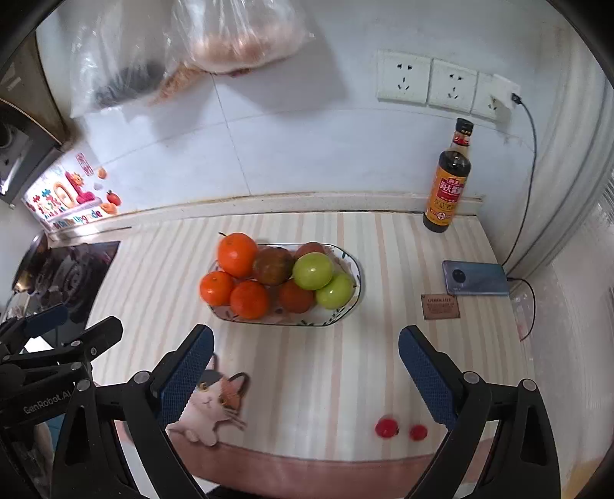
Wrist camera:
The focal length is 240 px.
which one closer to camera, point (278, 73) or the soy sauce bottle seen at (447, 184)?
point (278, 73)
Let me know whether the small brown card seen at (440, 306) is farther from the camera than 0.5 metres. Reply YES or NO.
NO
In this picture, how far from the camera is the phone seen at (476, 278), in m?
0.380 metres
How far into the scene is the oval patterned plate seen at (355, 265), counting from the camera, in m?
0.404 metres
Point (211, 426) and point (148, 266): which of them is farther from the lens?
point (148, 266)
Check whether the distance from the camera to point (347, 346) is below 0.7 metres. Reply YES or NO.
YES
What distance separates point (466, 250) from the camera, in m?
0.427 metres
